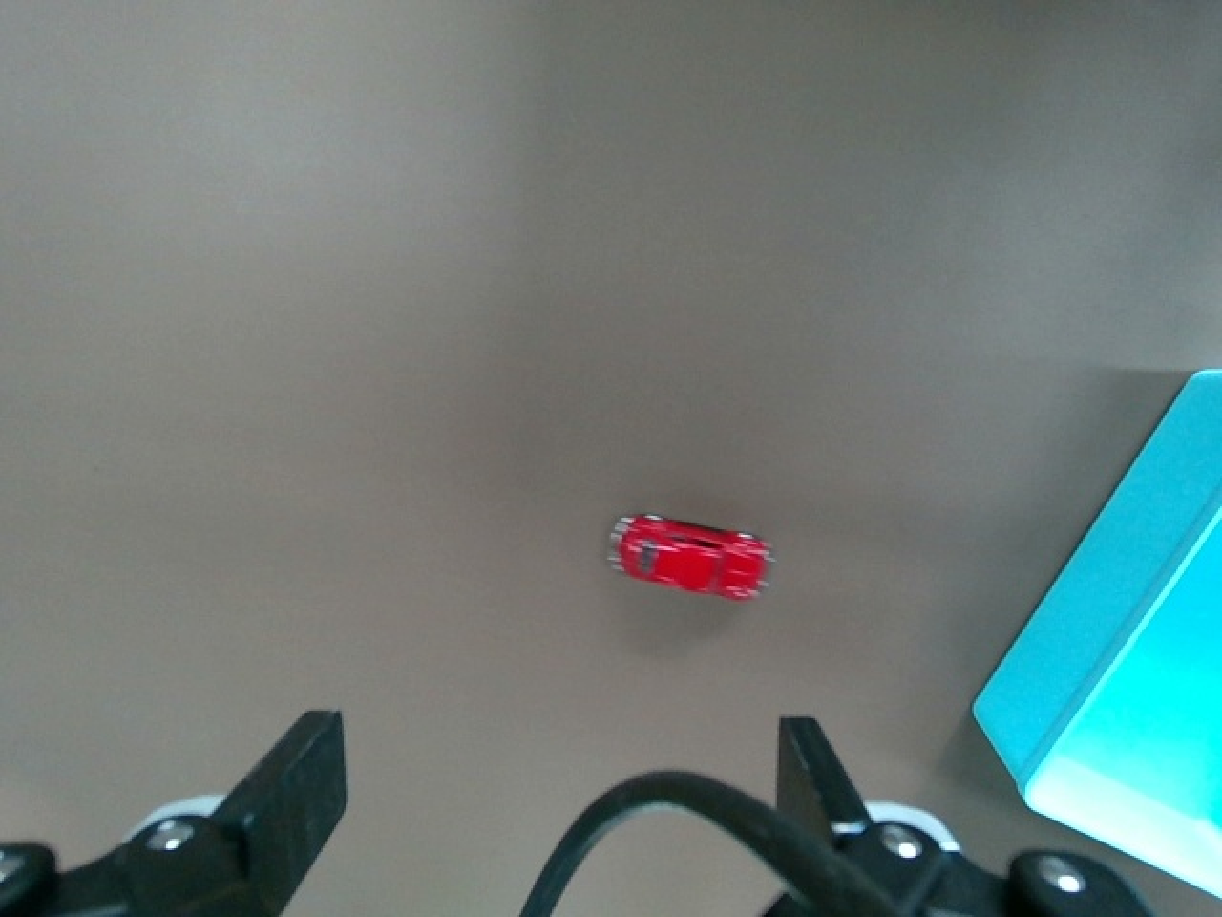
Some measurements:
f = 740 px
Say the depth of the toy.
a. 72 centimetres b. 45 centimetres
b. 45 centimetres
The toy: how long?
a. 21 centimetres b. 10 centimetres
b. 10 centimetres
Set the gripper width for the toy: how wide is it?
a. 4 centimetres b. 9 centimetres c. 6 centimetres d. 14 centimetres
a. 4 centimetres
